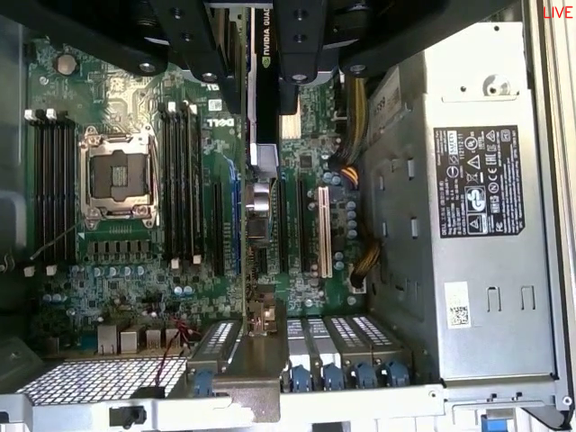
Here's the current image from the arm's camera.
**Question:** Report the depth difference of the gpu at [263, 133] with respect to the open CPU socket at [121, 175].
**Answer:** -204 millimetres

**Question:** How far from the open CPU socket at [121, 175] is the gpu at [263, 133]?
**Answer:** 255 millimetres

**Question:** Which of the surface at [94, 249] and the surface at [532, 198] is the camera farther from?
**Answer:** the surface at [94, 249]

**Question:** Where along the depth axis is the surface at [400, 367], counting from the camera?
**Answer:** 224 millimetres

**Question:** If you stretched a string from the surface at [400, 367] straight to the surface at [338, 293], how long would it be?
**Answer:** 123 millimetres

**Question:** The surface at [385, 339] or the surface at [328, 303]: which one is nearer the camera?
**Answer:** the surface at [385, 339]

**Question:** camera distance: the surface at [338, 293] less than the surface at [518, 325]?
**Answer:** no

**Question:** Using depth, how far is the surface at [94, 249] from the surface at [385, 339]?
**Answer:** 272 millimetres

